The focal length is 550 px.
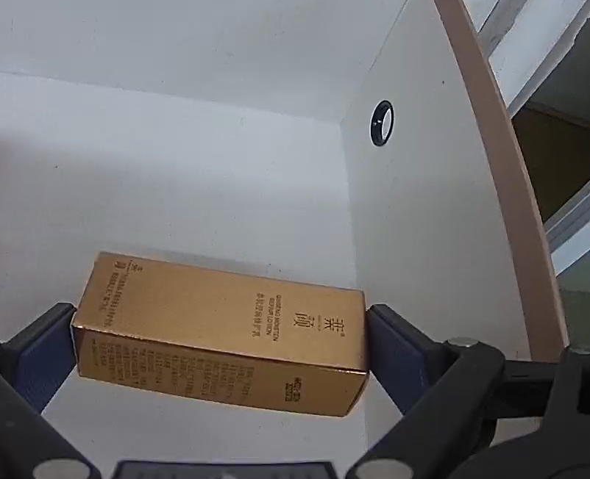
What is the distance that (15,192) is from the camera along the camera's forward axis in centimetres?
22.1

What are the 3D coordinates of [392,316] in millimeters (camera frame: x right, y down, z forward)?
(24, 19, 132)

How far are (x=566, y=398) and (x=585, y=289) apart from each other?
0.572 meters

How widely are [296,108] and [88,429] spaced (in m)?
0.185

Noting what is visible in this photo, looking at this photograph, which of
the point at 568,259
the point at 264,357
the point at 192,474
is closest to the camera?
the point at 192,474

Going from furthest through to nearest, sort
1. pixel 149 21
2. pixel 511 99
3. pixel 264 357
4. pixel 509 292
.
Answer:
1. pixel 511 99
2. pixel 149 21
3. pixel 509 292
4. pixel 264 357

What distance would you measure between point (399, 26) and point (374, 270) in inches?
4.25

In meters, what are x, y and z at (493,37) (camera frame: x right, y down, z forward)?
(0.119, -0.115, 0.292)

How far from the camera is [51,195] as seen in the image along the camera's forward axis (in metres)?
0.226

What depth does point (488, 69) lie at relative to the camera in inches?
6.58

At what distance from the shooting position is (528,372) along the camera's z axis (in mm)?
91

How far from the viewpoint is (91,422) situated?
0.191m

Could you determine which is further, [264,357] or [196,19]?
[196,19]

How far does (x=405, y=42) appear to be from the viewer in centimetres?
22.2

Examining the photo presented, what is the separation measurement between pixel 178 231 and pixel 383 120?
4.13 inches

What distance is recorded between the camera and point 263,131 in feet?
0.904

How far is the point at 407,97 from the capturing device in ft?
0.727

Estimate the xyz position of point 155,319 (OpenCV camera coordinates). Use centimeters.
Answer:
(-3.3, 2.0, 12.7)

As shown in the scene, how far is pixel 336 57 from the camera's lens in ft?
0.816

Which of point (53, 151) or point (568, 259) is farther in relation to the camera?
point (568, 259)

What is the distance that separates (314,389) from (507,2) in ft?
0.827

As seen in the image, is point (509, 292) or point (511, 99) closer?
point (509, 292)

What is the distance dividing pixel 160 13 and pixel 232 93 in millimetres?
60
